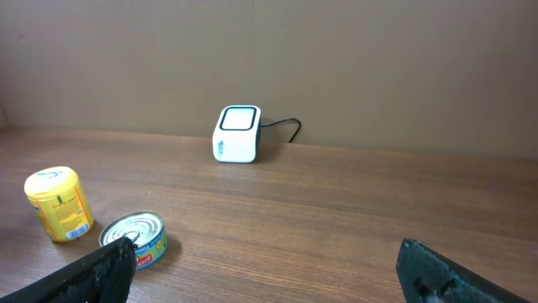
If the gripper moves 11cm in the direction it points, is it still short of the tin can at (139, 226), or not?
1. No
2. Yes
2.
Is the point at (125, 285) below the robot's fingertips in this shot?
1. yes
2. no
1.
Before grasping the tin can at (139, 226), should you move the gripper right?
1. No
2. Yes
1.
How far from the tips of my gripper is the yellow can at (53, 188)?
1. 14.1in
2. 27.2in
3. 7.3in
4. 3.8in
1.
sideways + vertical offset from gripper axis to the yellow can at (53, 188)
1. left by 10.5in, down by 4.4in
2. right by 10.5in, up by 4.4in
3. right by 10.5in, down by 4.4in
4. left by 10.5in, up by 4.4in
1.
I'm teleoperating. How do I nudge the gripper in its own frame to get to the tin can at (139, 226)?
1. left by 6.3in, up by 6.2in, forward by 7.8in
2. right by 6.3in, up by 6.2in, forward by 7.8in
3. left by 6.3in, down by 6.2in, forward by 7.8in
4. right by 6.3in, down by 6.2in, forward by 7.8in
3.
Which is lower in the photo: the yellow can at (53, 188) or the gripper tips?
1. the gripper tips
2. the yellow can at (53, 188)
1.
